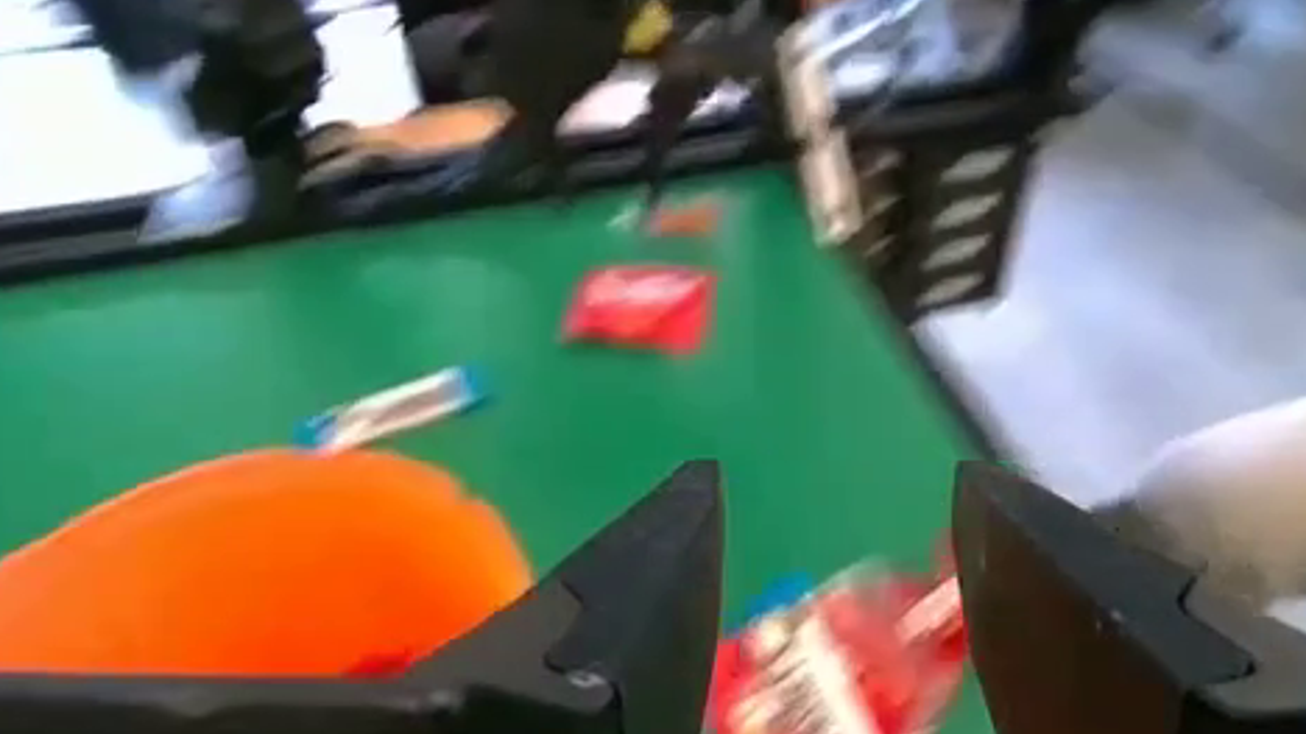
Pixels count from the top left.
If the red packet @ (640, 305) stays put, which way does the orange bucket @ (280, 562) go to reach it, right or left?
Right.
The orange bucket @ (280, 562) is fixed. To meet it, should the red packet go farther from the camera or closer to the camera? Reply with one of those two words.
Closer.
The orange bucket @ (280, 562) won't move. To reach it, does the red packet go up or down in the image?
Down.
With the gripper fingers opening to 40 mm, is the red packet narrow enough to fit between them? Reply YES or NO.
NO.
